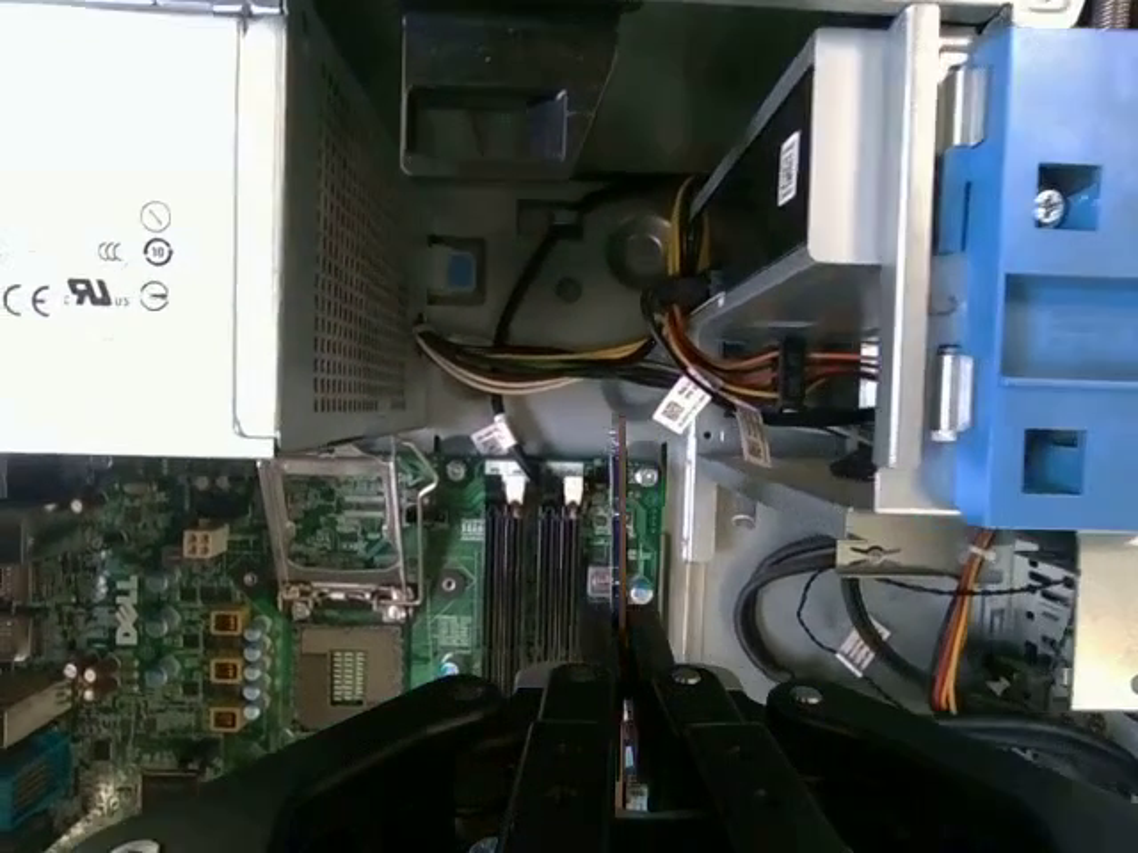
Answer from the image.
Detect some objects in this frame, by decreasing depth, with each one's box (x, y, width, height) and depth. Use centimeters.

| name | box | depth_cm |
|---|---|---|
| black cable | [733, 537, 101, 145] | 27.5 |
| black cable | [491, 178, 169, 304] | 27.0 |
| green motherboard | [0, 453, 665, 398] | 26.5 |
| multicolored cable bundle | [414, 179, 463, 249] | 26.1 |
| black cable | [841, 578, 91, 112] | 25.9 |
| black cable | [935, 714, 203, 79] | 23.6 |
| multicolored cable bundle | [930, 530, 66, 184] | 22.6 |
| silver power supply | [0, 0, 421, 458] | 12.0 |

